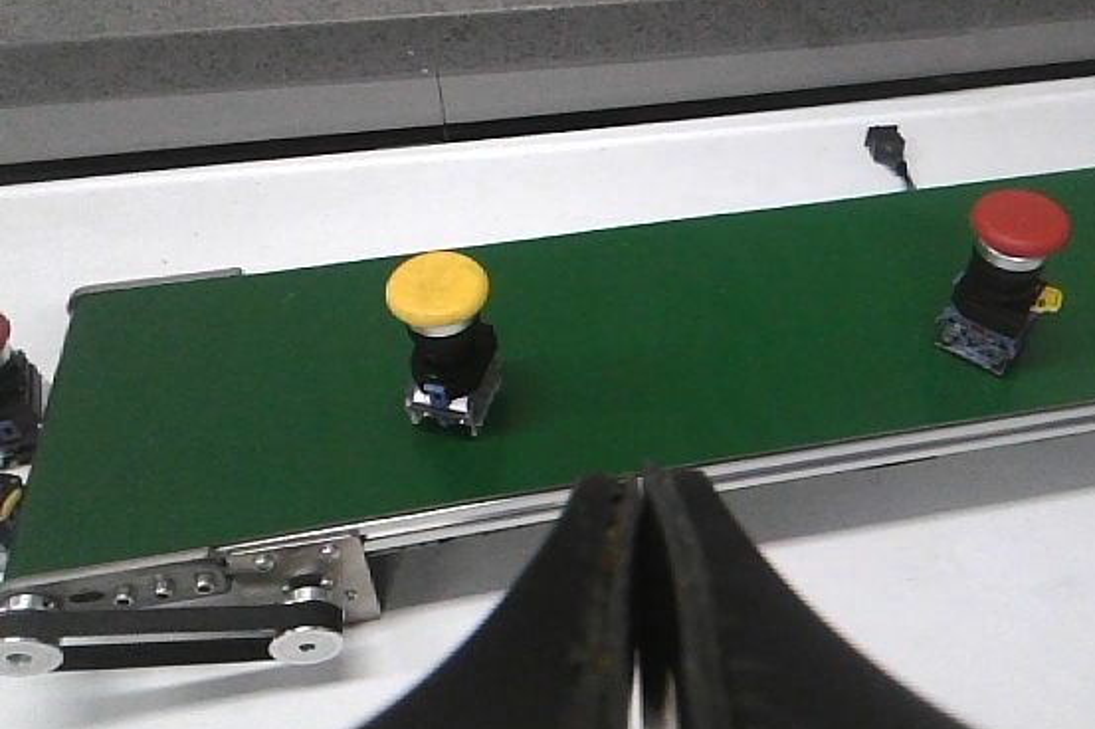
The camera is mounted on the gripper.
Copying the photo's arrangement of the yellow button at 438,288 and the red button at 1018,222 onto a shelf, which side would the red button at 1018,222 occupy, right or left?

right

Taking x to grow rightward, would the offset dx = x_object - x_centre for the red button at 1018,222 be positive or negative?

positive

